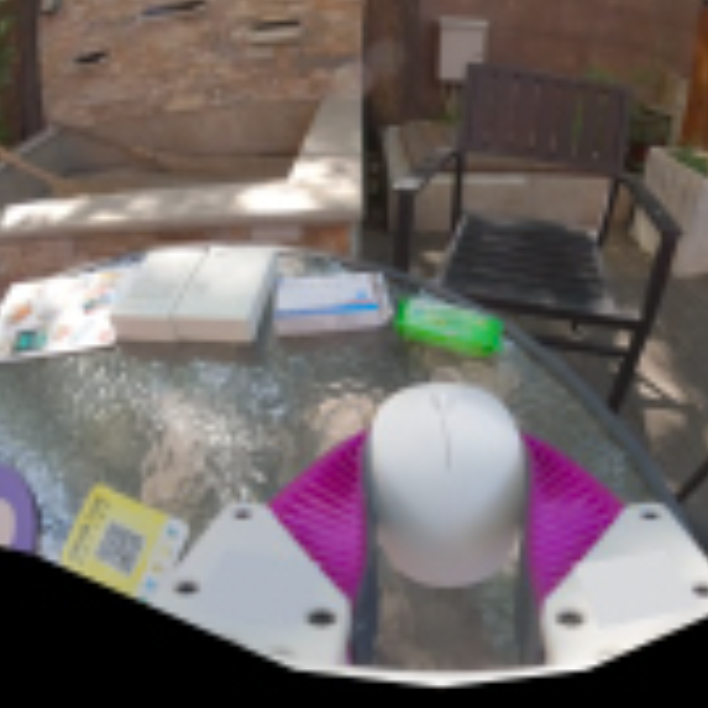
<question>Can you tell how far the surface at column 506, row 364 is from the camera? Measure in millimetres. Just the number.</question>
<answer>378</answer>
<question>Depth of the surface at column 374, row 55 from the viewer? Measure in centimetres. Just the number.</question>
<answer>237.9</answer>
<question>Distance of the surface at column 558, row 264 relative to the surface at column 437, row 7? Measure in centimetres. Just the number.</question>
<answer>239.2</answer>
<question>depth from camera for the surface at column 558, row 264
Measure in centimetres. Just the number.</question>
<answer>105.8</answer>
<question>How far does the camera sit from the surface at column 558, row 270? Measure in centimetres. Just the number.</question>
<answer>103.8</answer>
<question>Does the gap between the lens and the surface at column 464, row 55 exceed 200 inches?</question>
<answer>No</answer>
